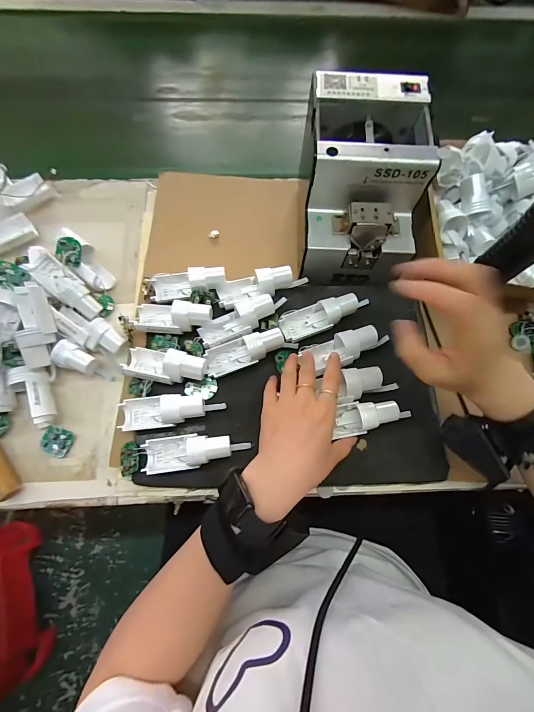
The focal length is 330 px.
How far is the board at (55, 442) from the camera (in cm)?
36.9
